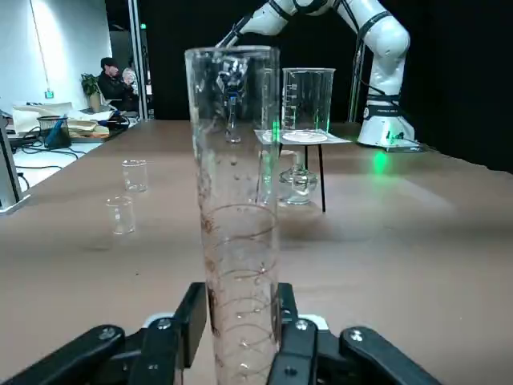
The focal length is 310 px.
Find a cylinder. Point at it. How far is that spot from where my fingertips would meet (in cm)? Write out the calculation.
Where the fingertips would meet: pixel (241, 297), depth ≈ 15.6 cm
Cylinder: pixel (232, 82), depth ≈ 10.3 cm
Ahead = object depth − fingertip depth = 10.3 − 15.6 = -5.3 cm
Right of the fingertips ≈ 0.0 cm
Down from the fingertips ≈ -8.9 cm
Straight-line distance = √(ahead² + right² + down²) = √((-5.3)² + 0.0² + (-8.9)²) = 10.4 cm
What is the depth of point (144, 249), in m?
0.436
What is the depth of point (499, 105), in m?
0.860
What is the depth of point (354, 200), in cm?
62.9
